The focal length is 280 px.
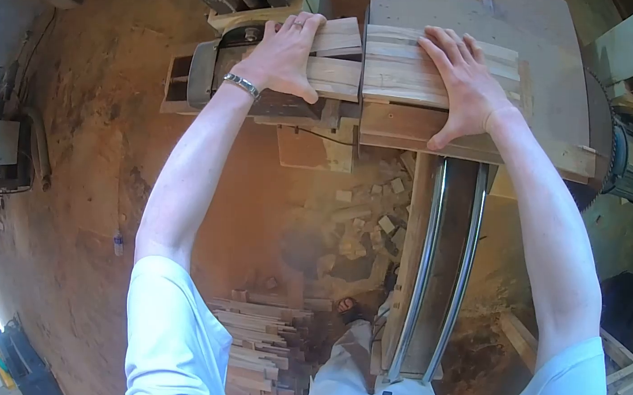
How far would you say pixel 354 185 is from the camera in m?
1.171

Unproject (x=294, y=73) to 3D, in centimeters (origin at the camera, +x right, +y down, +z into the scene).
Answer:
(-2.8, -16.7, 34.4)

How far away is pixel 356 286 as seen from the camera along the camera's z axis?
1223mm

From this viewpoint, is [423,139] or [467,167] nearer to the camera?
[423,139]

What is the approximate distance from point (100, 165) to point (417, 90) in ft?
6.700

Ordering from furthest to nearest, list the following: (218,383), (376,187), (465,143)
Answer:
(376,187)
(465,143)
(218,383)

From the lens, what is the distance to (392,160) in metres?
1.164

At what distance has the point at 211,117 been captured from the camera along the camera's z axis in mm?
287

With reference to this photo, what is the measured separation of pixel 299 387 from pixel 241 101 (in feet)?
3.602

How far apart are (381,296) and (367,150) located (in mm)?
669

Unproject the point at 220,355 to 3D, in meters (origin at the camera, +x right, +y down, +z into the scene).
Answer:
(-0.107, 0.180, 0.262)

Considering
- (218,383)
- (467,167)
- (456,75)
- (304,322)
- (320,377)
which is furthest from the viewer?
(304,322)

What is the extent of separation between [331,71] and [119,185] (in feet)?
5.699

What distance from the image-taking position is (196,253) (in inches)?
53.29

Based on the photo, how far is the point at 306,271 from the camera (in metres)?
1.249

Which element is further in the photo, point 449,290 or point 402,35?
point 449,290

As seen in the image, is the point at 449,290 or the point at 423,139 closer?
the point at 423,139

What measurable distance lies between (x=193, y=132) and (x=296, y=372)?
999 millimetres

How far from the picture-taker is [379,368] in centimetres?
60.8

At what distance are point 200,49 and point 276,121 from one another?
344mm

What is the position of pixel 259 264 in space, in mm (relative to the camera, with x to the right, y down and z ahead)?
(-274, 327, 1298)

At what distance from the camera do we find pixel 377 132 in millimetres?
398

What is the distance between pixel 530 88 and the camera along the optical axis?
1.109ft
